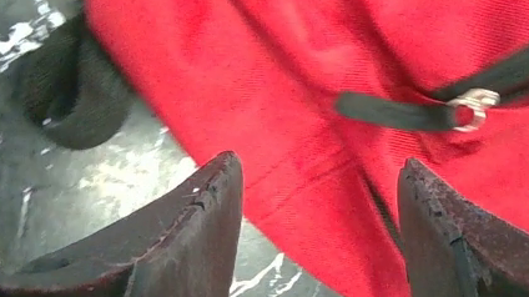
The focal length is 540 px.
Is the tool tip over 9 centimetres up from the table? Yes.
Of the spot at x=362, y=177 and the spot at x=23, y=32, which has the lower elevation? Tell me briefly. The spot at x=23, y=32 is lower.
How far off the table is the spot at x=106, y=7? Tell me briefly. Its height is 3.6 centimetres.
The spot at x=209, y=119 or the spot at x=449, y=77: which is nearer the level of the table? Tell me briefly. It's the spot at x=209, y=119.
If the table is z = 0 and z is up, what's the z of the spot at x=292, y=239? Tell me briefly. It's 2.8 centimetres up.
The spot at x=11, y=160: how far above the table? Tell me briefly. Its height is 0.0 centimetres.
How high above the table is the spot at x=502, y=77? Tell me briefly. It's 9.8 centimetres up.
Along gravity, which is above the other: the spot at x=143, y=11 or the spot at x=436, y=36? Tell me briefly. The spot at x=436, y=36 is higher.
